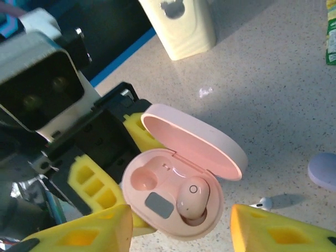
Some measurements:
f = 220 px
Q1. Please estimate how far the closed purple case seen at (332, 173) lies ahead of the gripper tips along its pointing axis.
A1. 5 inches

Q2. If the end effector travels 1 inch straight along where it's pointed, does it stop short of the pink bud seen at (193, 200)? (Y/N)
A2. N

Q3. The pink case seen at (172, 202) — depth?
A3. 4 inches

Q4. is the closed purple case seen at (332, 173) left of the jaws
(Y/N)
A4. N

Q5. Is the closest approach of the TCP's axis to the pink case seen at (172, 202) within 0.8 inches? (Y/N)
A5. Y

